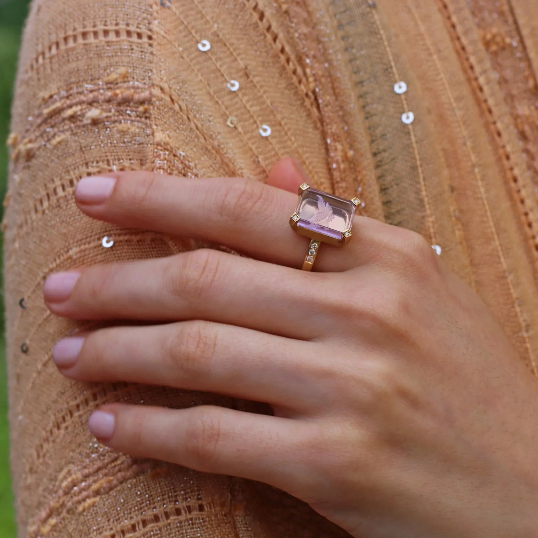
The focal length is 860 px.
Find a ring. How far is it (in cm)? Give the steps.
Pixel: (322, 219)
Opposite edges: (311, 270), (328, 192)
Span in the image = sqrt((328 - 311)**2 + (270 - 192)**2) = 80 px
Physical span ~ 2.2 cm
Distance from the camera = focal length * physical span / span in the image = 860 * 2.2 / 80 = 23.7 cm
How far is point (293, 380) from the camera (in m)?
0.227
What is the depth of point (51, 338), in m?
0.260
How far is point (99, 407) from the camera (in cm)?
24.7
